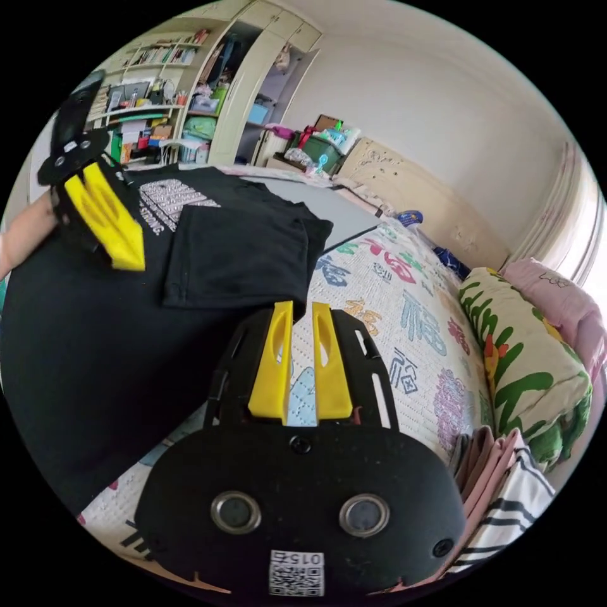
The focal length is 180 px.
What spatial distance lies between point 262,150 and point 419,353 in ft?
11.425

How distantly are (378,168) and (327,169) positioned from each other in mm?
775

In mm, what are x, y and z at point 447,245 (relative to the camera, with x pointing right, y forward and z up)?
(2050, 1975, 906)

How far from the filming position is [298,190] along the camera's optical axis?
93.1cm

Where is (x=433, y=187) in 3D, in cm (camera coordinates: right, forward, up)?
(182.5, 177.1, 171.6)

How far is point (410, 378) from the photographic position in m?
0.311

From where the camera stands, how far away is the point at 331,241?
1.742 feet

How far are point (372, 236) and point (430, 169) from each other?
232.8 cm

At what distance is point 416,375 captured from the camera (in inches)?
12.65

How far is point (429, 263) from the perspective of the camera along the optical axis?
119.3cm

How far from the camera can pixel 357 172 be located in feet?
7.166

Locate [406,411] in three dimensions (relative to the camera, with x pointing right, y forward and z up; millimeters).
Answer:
(181, 255, -183)

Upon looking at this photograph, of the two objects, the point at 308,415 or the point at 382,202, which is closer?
the point at 308,415

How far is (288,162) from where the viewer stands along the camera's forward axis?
1.990m

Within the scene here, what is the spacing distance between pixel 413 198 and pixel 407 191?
0.403 feet

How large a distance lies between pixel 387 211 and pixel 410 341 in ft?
7.029

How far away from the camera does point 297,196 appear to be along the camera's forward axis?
79.2 cm

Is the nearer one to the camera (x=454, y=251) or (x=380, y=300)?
(x=380, y=300)

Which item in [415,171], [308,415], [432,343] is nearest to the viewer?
[308,415]

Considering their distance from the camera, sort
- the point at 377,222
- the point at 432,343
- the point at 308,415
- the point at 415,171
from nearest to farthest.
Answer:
the point at 308,415 < the point at 432,343 < the point at 377,222 < the point at 415,171

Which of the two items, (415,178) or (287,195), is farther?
(415,178)

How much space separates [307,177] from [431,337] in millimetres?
1939

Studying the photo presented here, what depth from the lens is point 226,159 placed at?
2.549 metres
